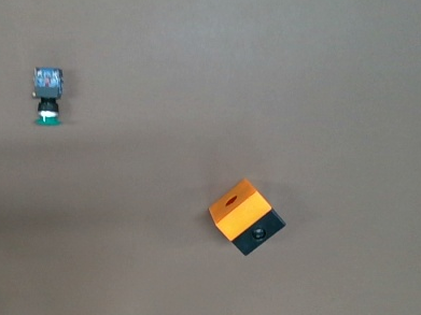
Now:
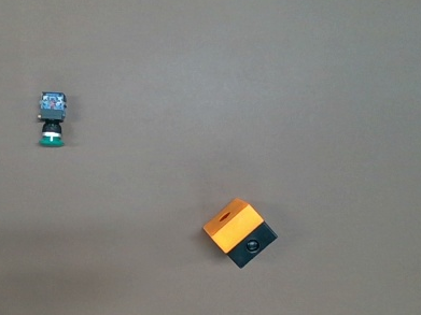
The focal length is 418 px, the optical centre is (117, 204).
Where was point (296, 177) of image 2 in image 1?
[311, 157]
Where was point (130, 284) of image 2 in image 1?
[133, 264]
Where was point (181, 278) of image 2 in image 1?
[185, 259]
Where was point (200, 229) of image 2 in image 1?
[206, 210]
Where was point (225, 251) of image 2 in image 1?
[230, 238]
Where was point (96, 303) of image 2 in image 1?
[99, 282]
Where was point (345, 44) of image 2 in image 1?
[377, 6]
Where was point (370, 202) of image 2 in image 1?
[390, 183]
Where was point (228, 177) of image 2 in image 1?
[237, 157]
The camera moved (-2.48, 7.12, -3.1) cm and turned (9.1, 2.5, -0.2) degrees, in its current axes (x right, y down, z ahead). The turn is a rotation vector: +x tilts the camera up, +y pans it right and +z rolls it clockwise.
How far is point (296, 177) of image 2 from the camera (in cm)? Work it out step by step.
In image 1: (311, 157)
Lens distortion: small
With the camera's turn undone = (311, 157) rotated by (-9.1, -2.5, 0.2) degrees = (288, 224)
Parallax in y = 224 − 177 = 47 px
Pixels from centre = 224 − 204 = 20 px
Depth = (focal length × move down − pixels from centre × move ahead) / parallax = (418 × 7.12 − 20 × (-3.1)) / 47 = (2976.16 − (-62)) / 47 = 3038.16 / 47 = 64.6 cm
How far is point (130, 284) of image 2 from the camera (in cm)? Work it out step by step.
In image 1: (133, 264)
Lens distortion: small
With the camera's turn undone = (133, 264) rotated by (-9.1, -2.5, 0.2) degrees = (115, 334)
Parallax in y = 334 − 284 = 50 px
Pixels from centre = 334 − 204 = 130 px
Depth = (focal length × move down − pixels from centre × move ahead) / parallax = (418 × 7.12 − 130 × (-3.1)) / 50 = (2976.16 − (-403)) / 50 = 3379.16 / 50 = 67.6 cm
